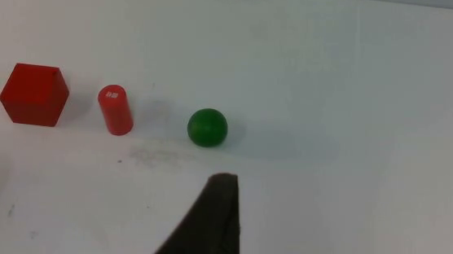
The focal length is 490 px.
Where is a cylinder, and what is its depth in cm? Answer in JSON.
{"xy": [112, 101], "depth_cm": 51.6}
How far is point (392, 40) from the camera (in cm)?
67.6
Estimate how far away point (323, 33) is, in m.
0.676
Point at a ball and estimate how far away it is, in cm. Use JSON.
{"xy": [207, 128], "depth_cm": 53.1}
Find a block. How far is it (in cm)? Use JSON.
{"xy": [35, 93], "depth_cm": 53.1}
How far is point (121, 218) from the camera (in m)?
0.499
